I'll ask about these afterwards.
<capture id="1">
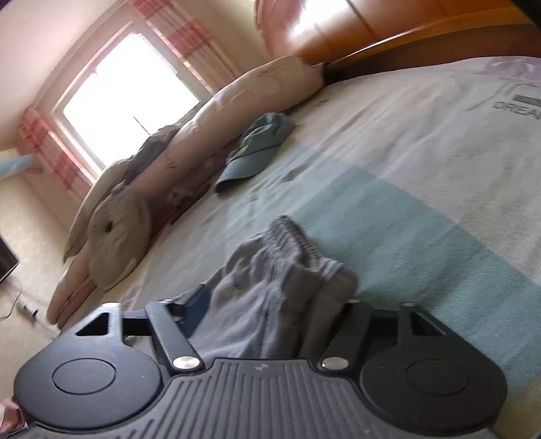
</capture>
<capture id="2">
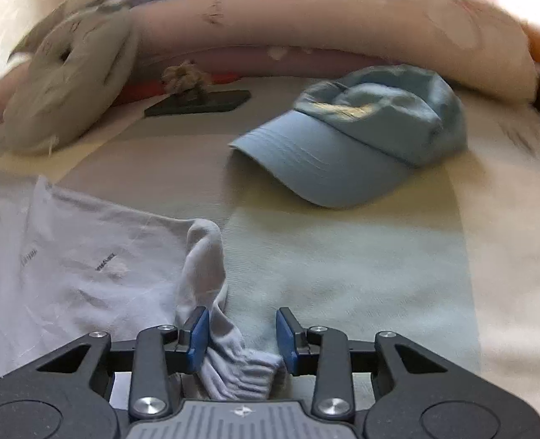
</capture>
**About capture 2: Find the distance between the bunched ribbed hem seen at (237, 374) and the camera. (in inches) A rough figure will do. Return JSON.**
{"result_in": 5}

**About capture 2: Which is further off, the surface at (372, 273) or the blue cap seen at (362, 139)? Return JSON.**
{"result": "blue cap seen at (362, 139)"}

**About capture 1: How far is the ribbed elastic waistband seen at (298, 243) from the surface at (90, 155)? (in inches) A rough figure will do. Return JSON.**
{"result_in": 124}

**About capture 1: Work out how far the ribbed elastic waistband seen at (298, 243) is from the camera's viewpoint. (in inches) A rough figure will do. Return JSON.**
{"result_in": 5}

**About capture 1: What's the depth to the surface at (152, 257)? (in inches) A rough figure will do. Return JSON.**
{"result_in": 22}

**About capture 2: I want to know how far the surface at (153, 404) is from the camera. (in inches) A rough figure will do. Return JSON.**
{"result_in": 2}

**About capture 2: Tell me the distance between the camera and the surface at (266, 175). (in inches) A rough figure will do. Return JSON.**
{"result_in": 10}

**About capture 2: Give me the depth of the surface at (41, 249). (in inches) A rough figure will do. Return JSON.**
{"result_in": 8}

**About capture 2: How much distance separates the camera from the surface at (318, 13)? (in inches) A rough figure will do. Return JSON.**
{"result_in": 16}

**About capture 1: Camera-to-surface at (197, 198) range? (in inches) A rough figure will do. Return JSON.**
{"result_in": 27}

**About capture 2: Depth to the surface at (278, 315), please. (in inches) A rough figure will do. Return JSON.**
{"result_in": 5}

